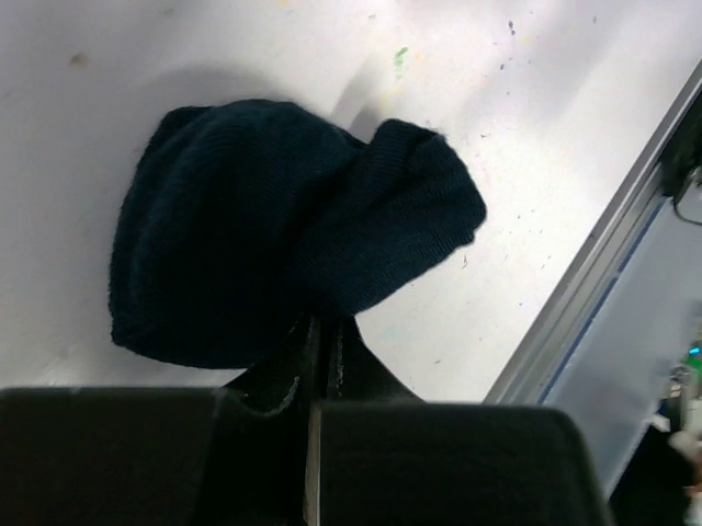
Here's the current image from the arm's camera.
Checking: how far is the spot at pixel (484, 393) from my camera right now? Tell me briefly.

In this image, the depth of the spot at pixel (484, 393) is roughly 28.8 cm.

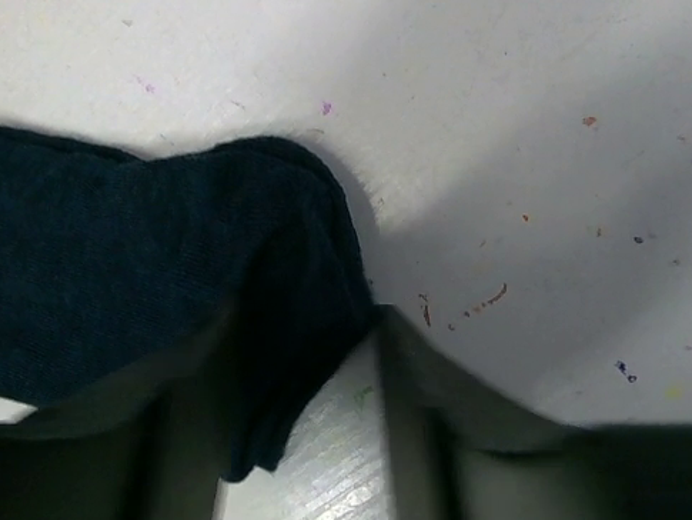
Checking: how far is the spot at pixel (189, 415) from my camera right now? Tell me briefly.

In this image, the depth of the spot at pixel (189, 415) is roughly 8.9 cm.

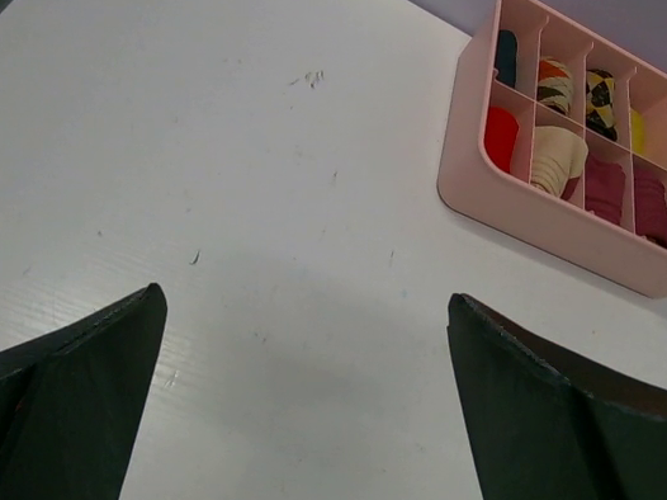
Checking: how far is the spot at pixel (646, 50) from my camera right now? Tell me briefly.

In this image, the depth of the spot at pixel (646, 50) is roughly 54.4 cm.

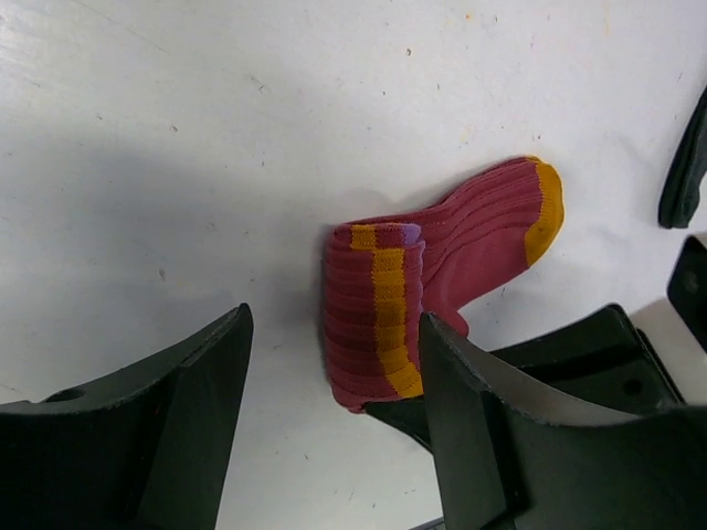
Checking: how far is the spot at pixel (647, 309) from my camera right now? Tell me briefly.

In this image, the depth of the spot at pixel (647, 309) is roughly 20.4 cm.

